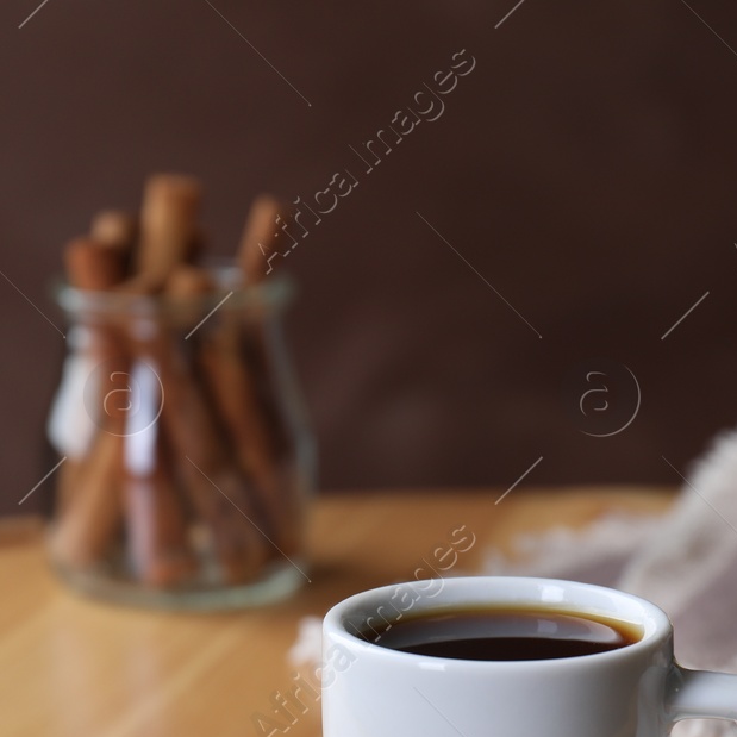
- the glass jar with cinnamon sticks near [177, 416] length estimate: 11.9 cm
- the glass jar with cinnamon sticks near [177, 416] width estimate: 6.8 cm
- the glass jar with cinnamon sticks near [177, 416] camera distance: 70.3 cm
